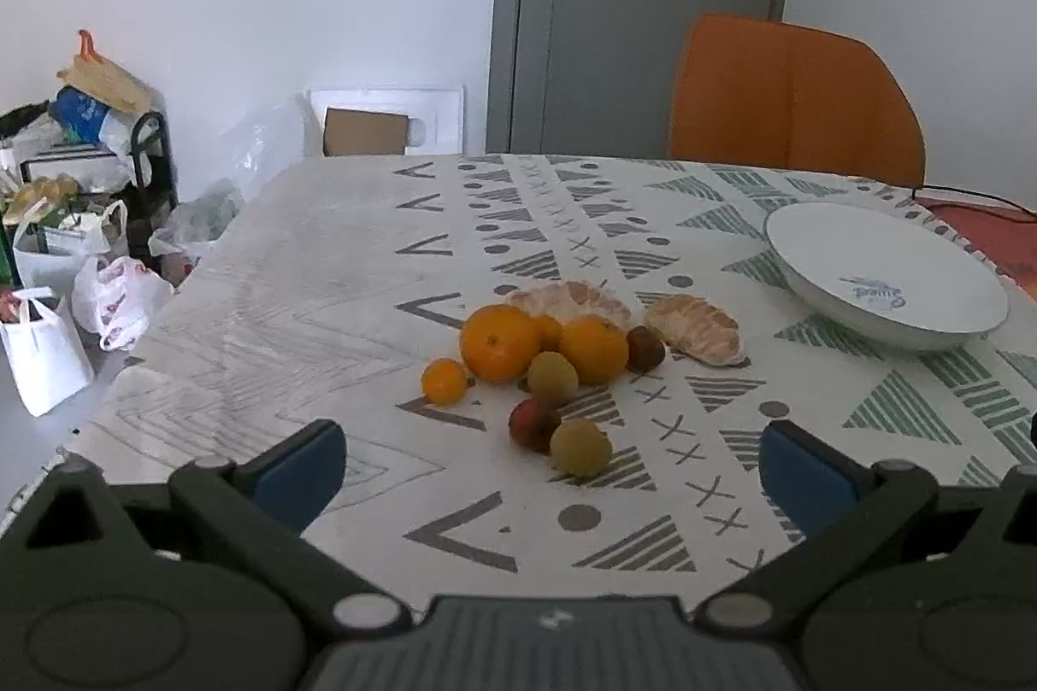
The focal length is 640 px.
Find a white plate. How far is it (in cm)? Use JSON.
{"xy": [871, 269], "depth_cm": 48.7}
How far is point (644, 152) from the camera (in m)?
1.95
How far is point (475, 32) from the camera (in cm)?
171.7
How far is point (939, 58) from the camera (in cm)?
116.3
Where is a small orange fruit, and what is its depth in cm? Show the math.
Position in the image: (501, 342)
Edge pixels: (476, 375), (519, 310)
Span in the image = sqrt((519 - 476)^2 + (375 - 310)^2) = 78 px
Physical span ≈ 4.1 cm
Depth = focal length * physical span / span in the image = 640 * 4.1 / 78 = 33.6 cm
